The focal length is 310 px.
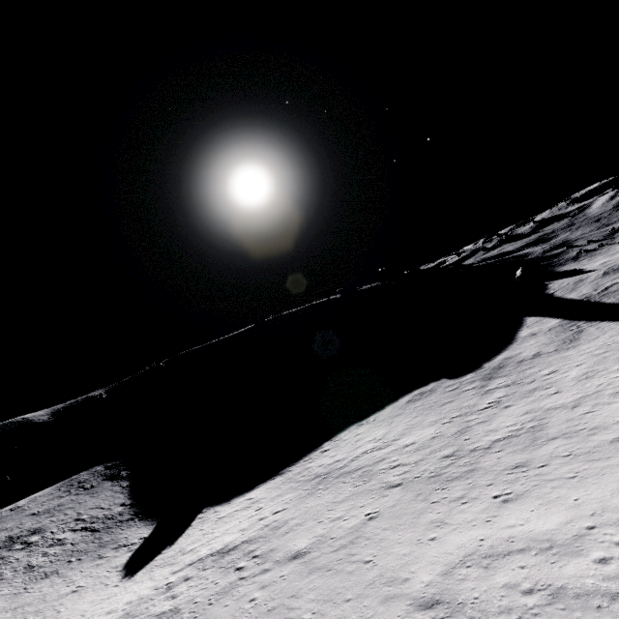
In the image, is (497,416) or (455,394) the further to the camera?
(455,394)

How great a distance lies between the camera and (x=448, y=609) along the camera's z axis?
9508 mm

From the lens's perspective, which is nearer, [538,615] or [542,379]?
[538,615]

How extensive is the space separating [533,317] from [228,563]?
45817mm

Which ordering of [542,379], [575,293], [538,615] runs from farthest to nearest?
[575,293] > [542,379] > [538,615]

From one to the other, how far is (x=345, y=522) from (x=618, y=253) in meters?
69.4

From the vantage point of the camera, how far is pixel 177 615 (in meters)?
15.6

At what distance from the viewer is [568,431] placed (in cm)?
1634

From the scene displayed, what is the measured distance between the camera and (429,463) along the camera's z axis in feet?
63.1

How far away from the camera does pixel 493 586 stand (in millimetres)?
9594

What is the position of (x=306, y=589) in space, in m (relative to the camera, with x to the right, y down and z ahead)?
(-0.14, 11.86, 13.11)

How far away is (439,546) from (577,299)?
1669 inches

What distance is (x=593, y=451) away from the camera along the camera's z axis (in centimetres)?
1395

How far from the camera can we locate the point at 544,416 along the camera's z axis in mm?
19141

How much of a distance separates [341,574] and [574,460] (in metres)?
11.4

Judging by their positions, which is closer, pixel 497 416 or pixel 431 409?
pixel 497 416

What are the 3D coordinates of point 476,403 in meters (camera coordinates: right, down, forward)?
(13.94, 7.88, 25.86)

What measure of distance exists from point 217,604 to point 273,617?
4.43 m

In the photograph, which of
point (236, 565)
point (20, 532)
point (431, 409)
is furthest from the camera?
point (20, 532)

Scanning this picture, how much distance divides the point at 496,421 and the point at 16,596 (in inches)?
1587

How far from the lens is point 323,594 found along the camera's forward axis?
12383mm

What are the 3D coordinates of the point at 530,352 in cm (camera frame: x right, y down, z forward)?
(2339, 455, 3275)

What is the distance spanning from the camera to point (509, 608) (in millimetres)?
8742
